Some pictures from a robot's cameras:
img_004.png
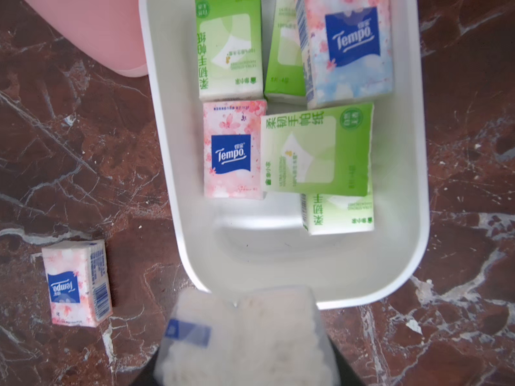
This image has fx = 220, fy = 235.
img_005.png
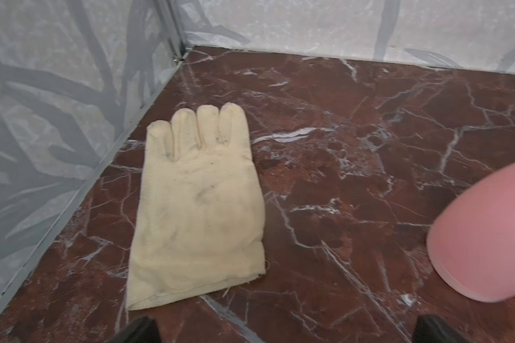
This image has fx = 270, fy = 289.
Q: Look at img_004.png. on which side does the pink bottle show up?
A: left
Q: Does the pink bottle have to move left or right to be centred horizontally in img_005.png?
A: left
